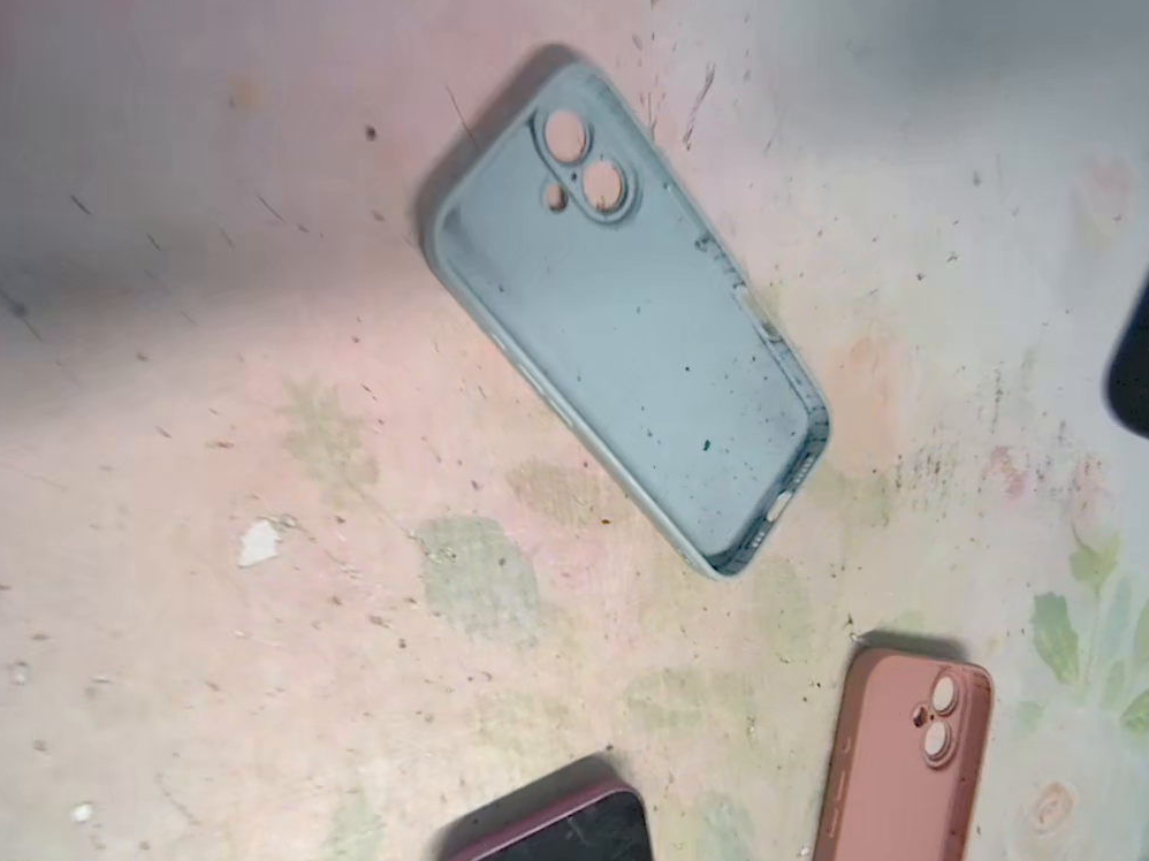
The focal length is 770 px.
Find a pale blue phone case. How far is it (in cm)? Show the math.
Pixel: (613, 303)
Endpoints: (490, 142), (795, 489)
Apparent size = sqrt((795 - 490)**2 + (489 - 142)**2) = 462 px
Actual size ~ 15.3 cm
Distance from the camera = focal length * actual size / apparent size = 770 * 15.3 / 462 = 25.5 cm
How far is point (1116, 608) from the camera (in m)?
0.38
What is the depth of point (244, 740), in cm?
20.4
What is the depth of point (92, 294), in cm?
18.2
